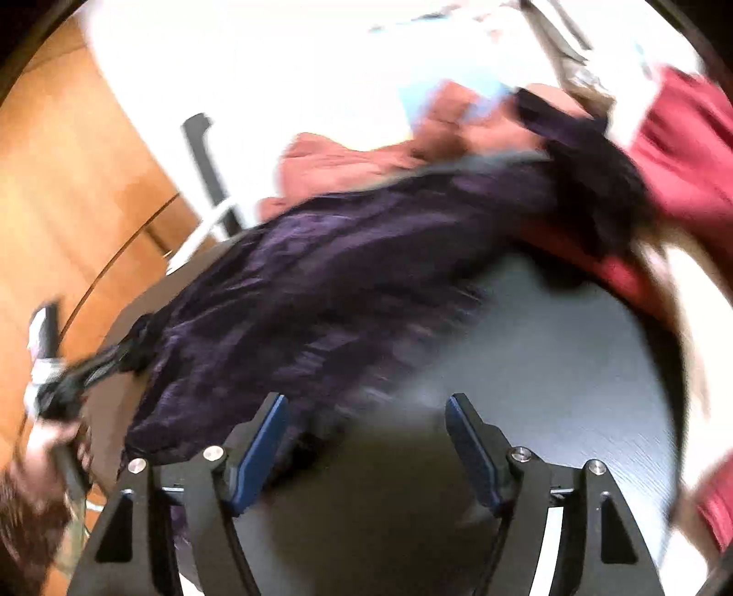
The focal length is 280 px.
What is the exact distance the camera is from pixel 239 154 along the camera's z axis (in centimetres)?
91.4

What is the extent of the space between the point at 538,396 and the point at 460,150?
0.474 m

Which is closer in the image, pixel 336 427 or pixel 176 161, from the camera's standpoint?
pixel 336 427

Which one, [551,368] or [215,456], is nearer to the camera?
[215,456]

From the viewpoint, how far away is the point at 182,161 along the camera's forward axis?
1153 mm

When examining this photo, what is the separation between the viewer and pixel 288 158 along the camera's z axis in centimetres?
71.9

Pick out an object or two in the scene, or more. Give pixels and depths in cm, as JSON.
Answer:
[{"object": "table", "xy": [572, 367], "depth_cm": 13.9}]

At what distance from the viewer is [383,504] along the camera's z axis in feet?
0.448

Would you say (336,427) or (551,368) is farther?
(336,427)

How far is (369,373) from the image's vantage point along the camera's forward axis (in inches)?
7.89

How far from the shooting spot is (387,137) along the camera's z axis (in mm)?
800

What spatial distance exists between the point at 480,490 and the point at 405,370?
0.123m

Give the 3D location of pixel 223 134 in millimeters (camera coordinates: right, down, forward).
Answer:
(-592, -777, 875)

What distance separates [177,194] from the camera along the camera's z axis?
1.276 m

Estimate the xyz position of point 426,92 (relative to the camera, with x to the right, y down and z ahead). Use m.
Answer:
(0.196, -0.737, 0.673)

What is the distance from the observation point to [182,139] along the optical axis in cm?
95.7

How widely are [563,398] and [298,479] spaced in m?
0.176

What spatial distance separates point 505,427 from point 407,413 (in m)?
0.061
